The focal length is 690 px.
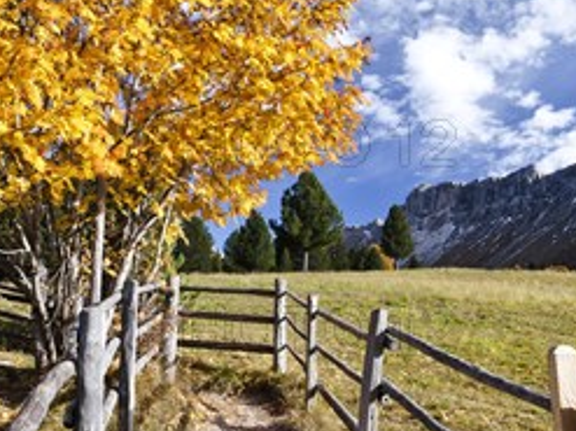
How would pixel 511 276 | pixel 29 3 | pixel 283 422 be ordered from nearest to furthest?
pixel 29 3 → pixel 283 422 → pixel 511 276

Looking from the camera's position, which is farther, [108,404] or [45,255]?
[45,255]

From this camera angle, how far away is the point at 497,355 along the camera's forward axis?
14623 mm

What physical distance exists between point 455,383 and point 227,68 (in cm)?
744

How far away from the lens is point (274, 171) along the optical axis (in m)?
9.07

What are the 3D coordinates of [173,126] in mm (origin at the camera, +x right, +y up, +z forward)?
(-1259, 1005, 7947)

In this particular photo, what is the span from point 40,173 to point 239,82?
231 centimetres

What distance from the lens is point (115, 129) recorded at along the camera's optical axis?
7996 millimetres

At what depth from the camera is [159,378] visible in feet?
33.9

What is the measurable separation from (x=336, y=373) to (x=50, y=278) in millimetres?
5115

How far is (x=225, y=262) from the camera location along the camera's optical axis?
65.1 m

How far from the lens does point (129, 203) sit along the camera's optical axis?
9251 millimetres

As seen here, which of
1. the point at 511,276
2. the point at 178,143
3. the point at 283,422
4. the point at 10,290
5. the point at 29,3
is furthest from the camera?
the point at 511,276

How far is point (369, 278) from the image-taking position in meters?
33.1

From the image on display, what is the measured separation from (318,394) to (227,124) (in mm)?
4271

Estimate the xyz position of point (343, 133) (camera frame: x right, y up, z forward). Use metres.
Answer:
(0.76, 1.08, 9.01)

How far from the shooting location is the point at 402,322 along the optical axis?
754 inches

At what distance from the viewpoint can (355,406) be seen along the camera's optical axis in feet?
32.0

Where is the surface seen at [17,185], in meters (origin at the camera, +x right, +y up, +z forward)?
(-2.83, 0.33, 7.68)

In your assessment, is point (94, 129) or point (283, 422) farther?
point (283, 422)

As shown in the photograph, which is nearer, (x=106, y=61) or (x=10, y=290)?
(x=106, y=61)

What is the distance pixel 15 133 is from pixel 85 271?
3.68 m

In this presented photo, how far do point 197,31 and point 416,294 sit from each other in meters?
18.5
